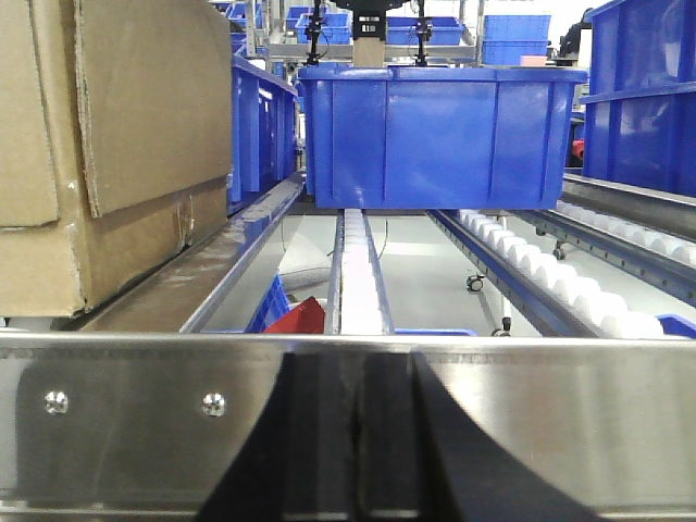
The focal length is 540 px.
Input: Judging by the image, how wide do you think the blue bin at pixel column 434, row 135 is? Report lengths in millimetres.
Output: Approx. 171 millimetres
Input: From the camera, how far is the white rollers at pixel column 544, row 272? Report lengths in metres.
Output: Approx. 0.423 metres
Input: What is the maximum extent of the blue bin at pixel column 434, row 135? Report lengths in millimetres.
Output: Approx. 321 millimetres
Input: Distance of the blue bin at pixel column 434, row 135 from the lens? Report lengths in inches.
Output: Approx. 26.2 inches
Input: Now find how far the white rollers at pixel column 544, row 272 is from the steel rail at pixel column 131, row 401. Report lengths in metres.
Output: Approx. 0.323 metres
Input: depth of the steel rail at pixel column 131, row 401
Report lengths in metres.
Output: Approx. 0.208 metres
